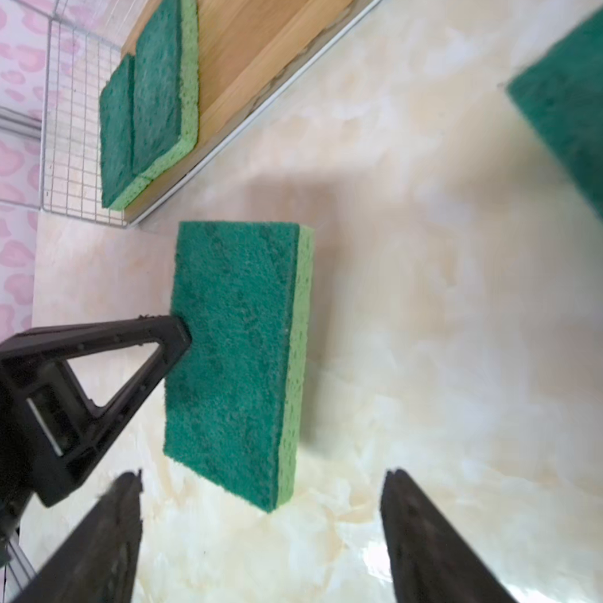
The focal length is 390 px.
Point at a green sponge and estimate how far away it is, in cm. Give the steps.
Pixel: (241, 265)
Edge pixels: (226, 489), (246, 223)
Apparent size = √((246 - 226)² + (489 - 223)²) = 267 px
True size ≈ 11.2 cm
Distance = focal length × true size / apparent size = 390 × 11.2 / 267 = 16.4 cm
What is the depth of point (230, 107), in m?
0.251
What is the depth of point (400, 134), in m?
0.171
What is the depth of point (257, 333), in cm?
16.4
